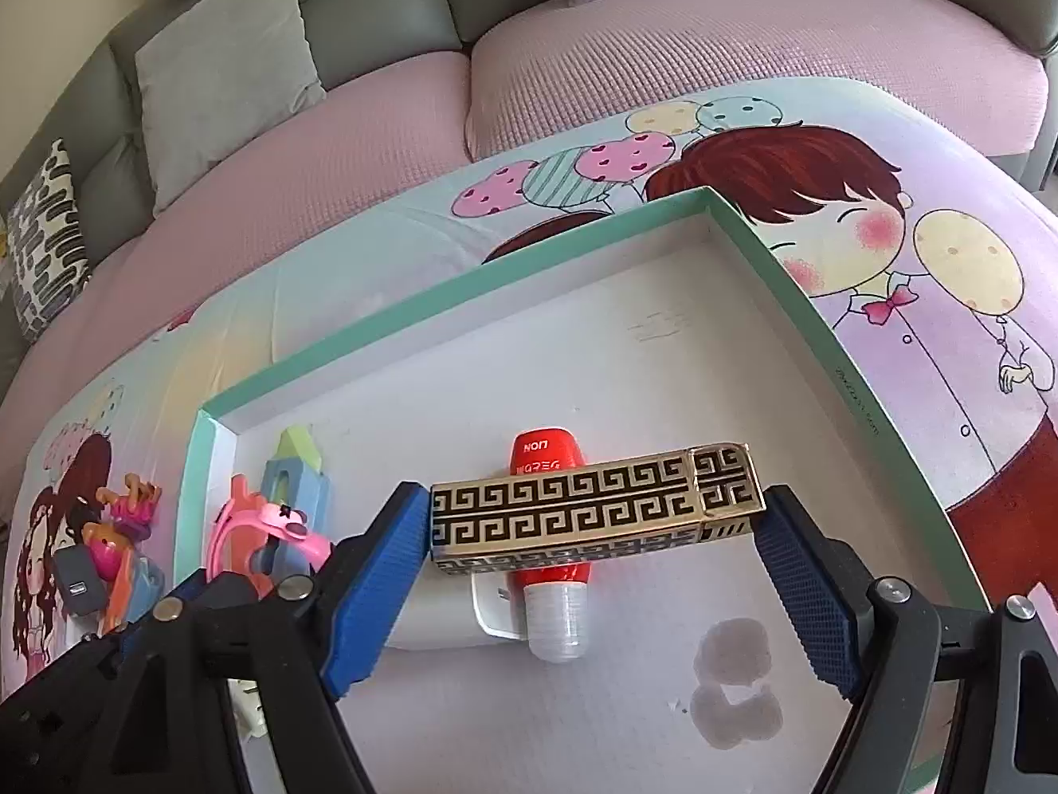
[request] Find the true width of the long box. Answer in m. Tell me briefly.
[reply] About 0.023 m, judging by the image.
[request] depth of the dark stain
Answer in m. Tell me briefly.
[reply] About 0.120 m from the camera.
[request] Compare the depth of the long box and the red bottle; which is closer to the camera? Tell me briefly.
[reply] The long box is the nearer one.
